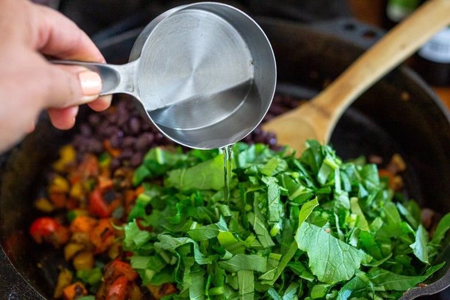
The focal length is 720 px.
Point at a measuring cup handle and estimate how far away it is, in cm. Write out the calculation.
Position in the image: (111, 76)
Edges: (49, 61), (134, 83)
Size in the image = sqrt((134 - 49)^2 + (83 - 61)^2) = 88 px
Physical size: about 4.4 cm
Depth = focal length * physical size / size in the image = 720 * 4.4 / 88 = 36.0 cm
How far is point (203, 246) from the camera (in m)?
0.401
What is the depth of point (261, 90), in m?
0.414
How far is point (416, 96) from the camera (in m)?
0.502
